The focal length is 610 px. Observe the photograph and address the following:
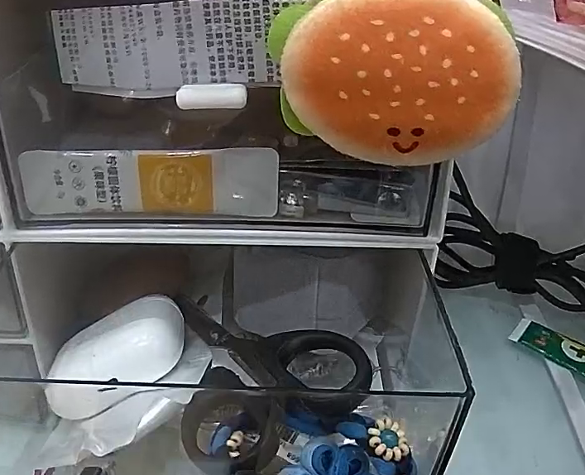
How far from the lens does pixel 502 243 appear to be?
0.334 metres

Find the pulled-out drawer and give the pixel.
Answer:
(447, 415)

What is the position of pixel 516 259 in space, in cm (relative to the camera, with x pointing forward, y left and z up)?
(33.2, -12.7, -0.9)

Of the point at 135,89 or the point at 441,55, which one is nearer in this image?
the point at 441,55

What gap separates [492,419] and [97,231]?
0.624ft

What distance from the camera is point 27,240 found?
0.650 ft

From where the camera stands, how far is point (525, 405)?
0.888ft

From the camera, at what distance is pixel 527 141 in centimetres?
36.2

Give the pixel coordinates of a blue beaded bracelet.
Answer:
(356, 464)

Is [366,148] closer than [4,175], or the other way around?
[366,148]

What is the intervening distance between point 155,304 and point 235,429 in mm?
92

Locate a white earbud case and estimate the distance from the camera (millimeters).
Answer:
[120,357], 210 millimeters

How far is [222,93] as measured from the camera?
0.558 ft

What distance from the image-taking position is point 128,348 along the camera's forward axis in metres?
0.211

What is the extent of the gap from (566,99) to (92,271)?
29.4 centimetres

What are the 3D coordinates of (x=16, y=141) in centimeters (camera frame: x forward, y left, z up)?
(18.6, 8.9, 3.4)

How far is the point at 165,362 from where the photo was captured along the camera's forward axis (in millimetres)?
211

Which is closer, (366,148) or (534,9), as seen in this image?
(366,148)

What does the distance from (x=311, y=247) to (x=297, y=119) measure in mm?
54

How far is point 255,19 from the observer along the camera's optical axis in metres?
0.172
